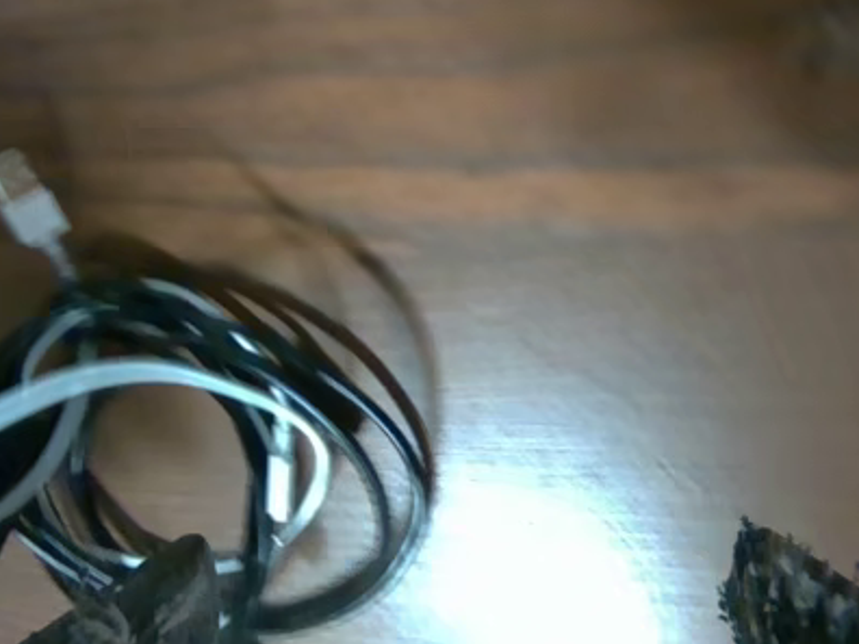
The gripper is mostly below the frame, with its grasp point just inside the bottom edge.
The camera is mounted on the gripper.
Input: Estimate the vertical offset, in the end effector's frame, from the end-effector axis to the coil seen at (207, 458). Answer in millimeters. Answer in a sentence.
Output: In the end effector's frame, the vertical correction needed to align with the coil seen at (207, 458) is 59 millimeters down.
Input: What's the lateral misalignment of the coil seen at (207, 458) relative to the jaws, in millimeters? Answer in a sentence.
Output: With respect to the gripper tips, the lateral displacement of the coil seen at (207, 458) is 86 millimeters to the left.
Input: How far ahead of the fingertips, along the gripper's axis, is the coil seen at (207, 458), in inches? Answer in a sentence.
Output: Only counting the approach direction, the coil seen at (207, 458) is forward of the fingertip plane by 5.1 inches.
